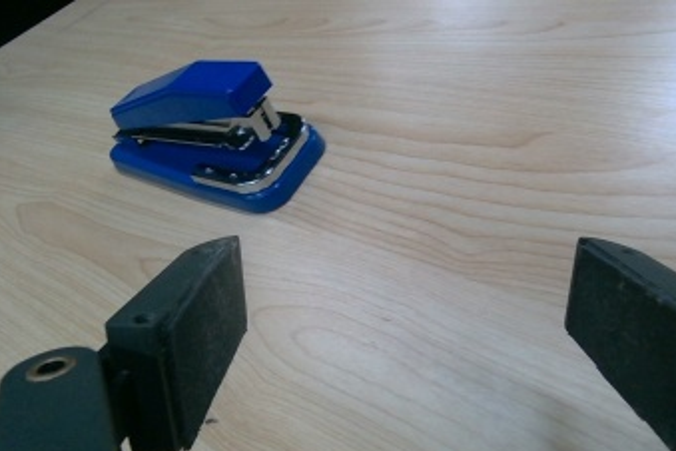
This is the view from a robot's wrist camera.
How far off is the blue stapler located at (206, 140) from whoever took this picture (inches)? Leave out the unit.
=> 8.5
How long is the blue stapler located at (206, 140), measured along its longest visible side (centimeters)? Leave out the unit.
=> 10.7
